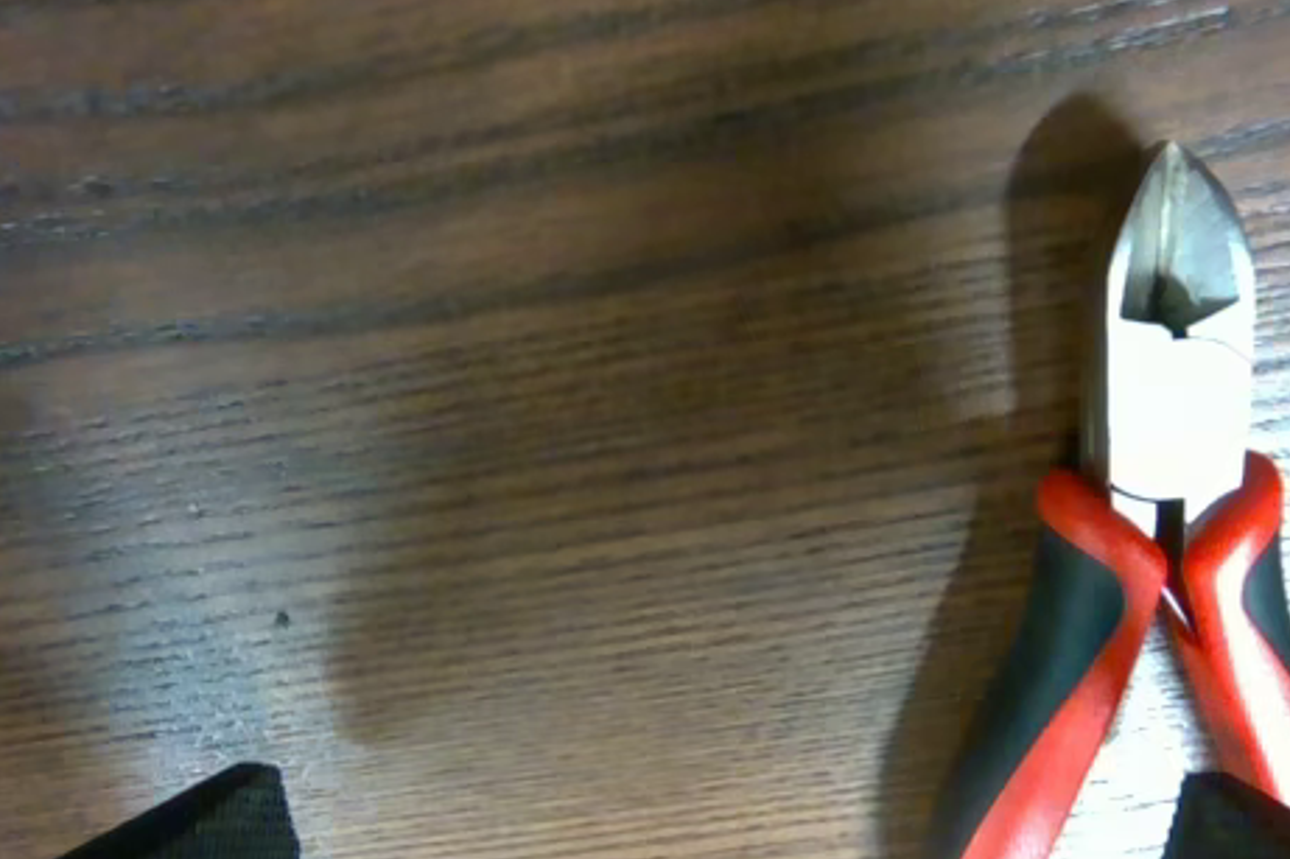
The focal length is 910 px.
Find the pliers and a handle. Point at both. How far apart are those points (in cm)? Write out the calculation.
Pliers: pixel (1162, 524), depth ≈ 8.4 cm
Handle: pixel (1101, 561), depth ≈ 8.3 cm
Difference across the image ≈ 0.7 cm
Depth difference = 8.4 − 8.3 = 0.1 cm
Total distance = √(difference across the image² + depth difference²) = √(0.7² + 0.1²) = 0.7 cm
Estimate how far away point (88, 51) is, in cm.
7.5
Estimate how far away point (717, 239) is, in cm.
8.2
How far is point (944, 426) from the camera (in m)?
0.090
